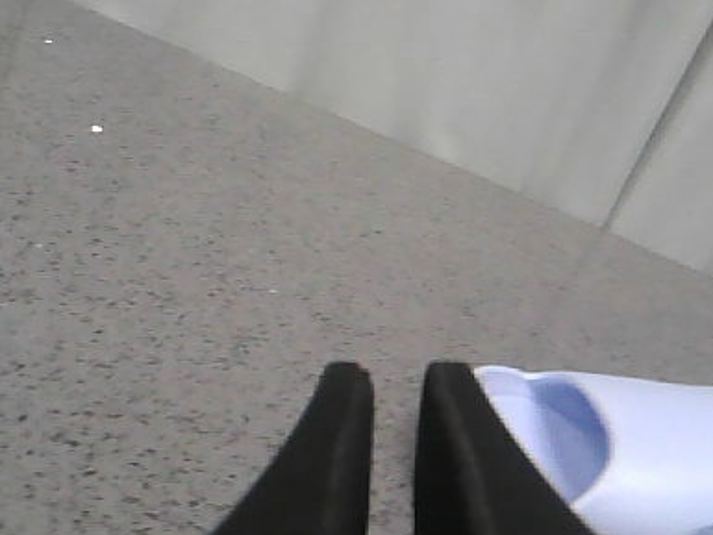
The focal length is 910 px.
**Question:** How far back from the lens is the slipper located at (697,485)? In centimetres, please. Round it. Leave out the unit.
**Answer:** 29

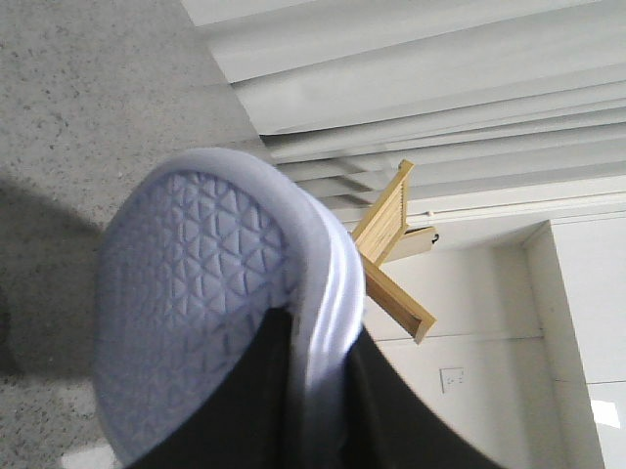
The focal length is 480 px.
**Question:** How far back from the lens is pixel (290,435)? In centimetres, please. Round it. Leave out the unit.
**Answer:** 9

